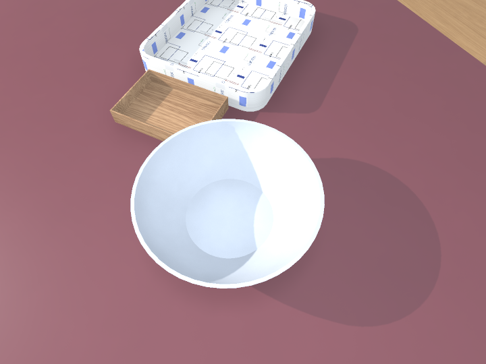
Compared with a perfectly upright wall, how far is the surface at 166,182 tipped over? 38°.
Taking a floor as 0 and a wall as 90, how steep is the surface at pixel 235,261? 43°.
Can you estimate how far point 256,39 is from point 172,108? 18.8 cm.
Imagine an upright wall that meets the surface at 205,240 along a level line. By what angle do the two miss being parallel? 90°.
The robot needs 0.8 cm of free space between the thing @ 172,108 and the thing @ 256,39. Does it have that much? No.
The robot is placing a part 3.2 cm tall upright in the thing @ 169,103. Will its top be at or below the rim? No.
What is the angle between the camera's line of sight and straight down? 32°.
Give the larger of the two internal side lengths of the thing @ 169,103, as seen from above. 12.2 cm.
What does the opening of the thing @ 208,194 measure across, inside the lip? 17.8 cm.
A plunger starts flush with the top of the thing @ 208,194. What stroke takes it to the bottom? 5.5 cm.
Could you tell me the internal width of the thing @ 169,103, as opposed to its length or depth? 8.5 cm.
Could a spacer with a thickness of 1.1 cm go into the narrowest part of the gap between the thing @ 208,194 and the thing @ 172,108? Yes.
